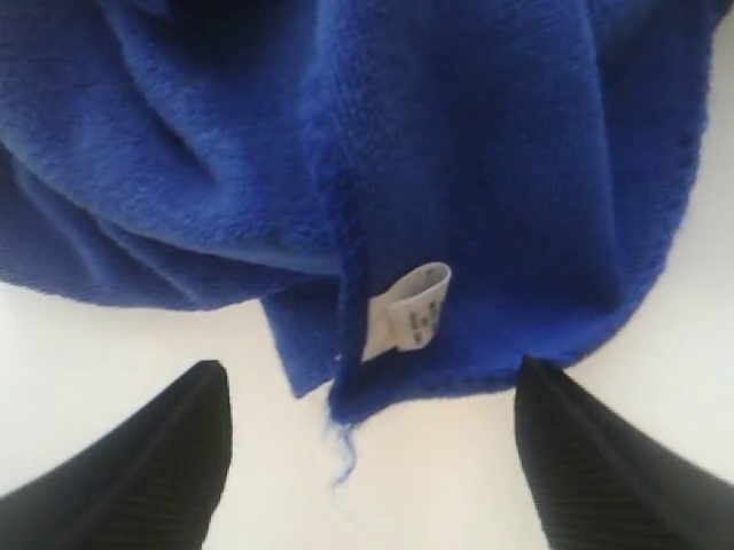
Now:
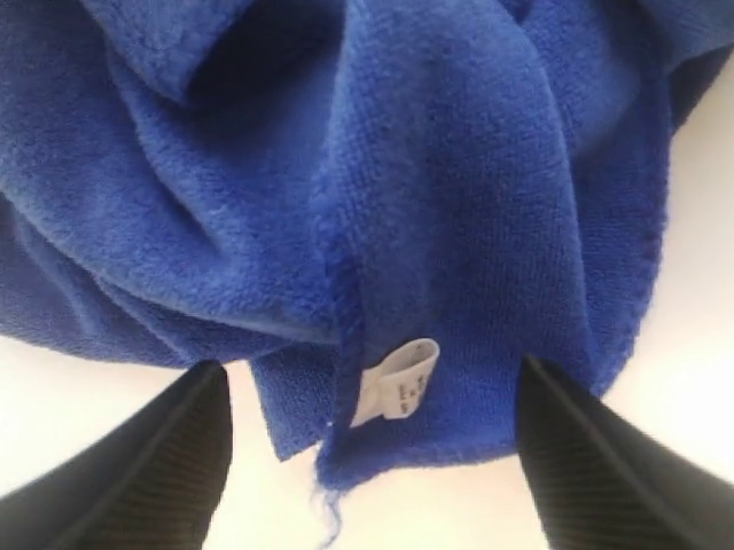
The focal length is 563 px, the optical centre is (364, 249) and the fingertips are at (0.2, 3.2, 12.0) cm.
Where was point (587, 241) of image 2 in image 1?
[616, 148]
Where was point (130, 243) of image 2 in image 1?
[120, 175]
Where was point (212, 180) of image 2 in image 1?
[202, 101]
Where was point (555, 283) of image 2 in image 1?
[579, 196]
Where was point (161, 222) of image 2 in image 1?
[152, 152]
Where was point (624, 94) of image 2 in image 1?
out of view
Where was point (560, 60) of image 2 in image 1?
out of view
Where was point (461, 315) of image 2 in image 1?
[475, 236]
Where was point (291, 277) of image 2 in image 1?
[289, 202]
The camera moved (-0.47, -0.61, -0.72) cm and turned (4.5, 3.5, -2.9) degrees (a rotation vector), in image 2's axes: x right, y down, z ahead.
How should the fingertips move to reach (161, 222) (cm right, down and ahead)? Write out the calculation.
Match in image 1: (152, 152)
Lens distortion: small
Without the rotation = (152, 152) rotated by (-4.5, -3.5, 2.9) degrees = (119, 184)
Shift in x = 119 - 161 = -42 px
Pixels from centre = 119 - 364 = -245 px
Depth = (focal length * move right - pixels from centre * move ahead) / shift = (563 * (-0.47) - (-245) * (-0.72)) / (-42) = (-264.61 - 176.4) / (-42) = -441.01 / (-42) = 10.5 cm
Right of the camera = (x - centre x) * depth / focal length = (161 - 364) * 10.5 / 563 = -3.8 cm
Down from the camera = (y - centre y) * depth / focal length = (222 - 249) * 10.5 / 563 = -0.5 cm
Offset = (right, down, depth) - fingertips = (-3.8, -0.5, 10.5) - (0.2, 3.2, 12.0) = (-4.0, -3.7, -1.5) cm
If I closed now, would that point be between the fingertips? no
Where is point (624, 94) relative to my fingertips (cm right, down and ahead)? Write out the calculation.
Match in image 1: out of view, so can't triangulate
Estimated depth ≈ 13.9 cm
Right of the camera = (x - centre x) * depth / focal length = (624 - 364) * 13.9 / 563 = 6.4 cm
Down from the camera = (y - centre y) * depth / focal length = (94 - 249) * 13.9 / 563 = -3.8 cm
Offset = (right, down, depth) - fingertips = (6.4, -3.8, 13.9) - (0.2, 3.2, 12.0) = (6.2, -7.0, 1.9) cm
If I closed now, would that point be between the fingertips? no
